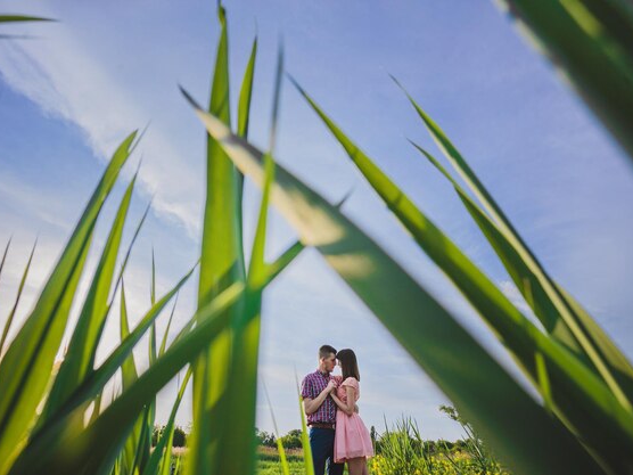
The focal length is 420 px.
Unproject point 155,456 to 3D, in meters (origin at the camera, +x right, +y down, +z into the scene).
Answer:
(-0.21, 0.28, 0.54)

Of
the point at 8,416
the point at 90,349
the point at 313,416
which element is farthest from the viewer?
the point at 313,416

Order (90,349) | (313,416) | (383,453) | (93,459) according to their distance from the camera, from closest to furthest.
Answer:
(93,459) → (90,349) → (313,416) → (383,453)

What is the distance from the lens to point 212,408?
0.68 ft

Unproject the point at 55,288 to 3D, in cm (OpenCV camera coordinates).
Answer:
(-24, 5, 38)

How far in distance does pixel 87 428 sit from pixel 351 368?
4306 millimetres

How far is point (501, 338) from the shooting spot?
22 cm

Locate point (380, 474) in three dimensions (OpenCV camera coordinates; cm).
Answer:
(78, 287, 514)

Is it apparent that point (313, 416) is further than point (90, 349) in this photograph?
Yes

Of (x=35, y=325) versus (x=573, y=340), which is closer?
(x=573, y=340)

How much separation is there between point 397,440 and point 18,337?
4.85m

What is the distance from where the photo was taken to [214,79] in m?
0.30

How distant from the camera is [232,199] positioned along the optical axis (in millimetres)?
248

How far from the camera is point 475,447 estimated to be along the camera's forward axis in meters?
3.82

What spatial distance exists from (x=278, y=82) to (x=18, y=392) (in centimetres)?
34

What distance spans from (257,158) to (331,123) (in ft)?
0.31

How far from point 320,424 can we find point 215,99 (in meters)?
4.18

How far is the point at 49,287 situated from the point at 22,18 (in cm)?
28

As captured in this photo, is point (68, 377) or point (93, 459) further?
point (68, 377)

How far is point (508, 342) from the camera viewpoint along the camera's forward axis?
213 mm

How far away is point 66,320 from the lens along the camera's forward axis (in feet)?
1.26

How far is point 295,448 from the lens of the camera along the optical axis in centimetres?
1131

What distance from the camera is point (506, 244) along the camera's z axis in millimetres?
309
